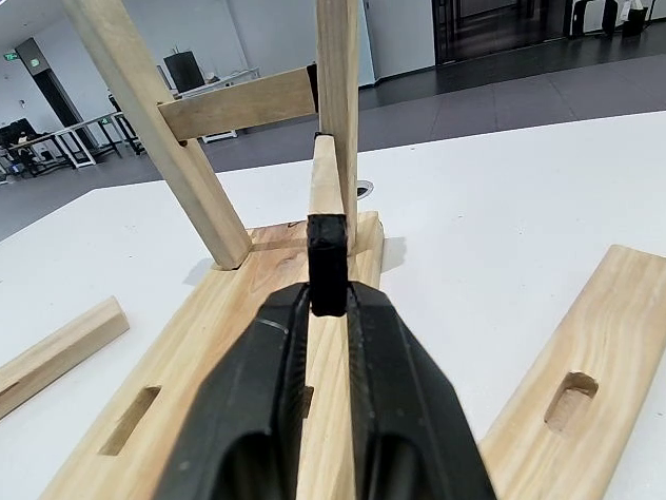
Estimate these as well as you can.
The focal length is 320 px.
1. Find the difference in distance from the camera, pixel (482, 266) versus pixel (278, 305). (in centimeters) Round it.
14 cm
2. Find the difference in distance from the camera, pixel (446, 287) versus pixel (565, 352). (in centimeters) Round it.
7 cm
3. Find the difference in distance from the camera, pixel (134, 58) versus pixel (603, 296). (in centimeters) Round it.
4 cm
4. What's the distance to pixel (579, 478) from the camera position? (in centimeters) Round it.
10 cm
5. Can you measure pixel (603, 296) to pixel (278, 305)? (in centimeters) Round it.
17 cm
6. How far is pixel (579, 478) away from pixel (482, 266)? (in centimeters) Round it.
14 cm
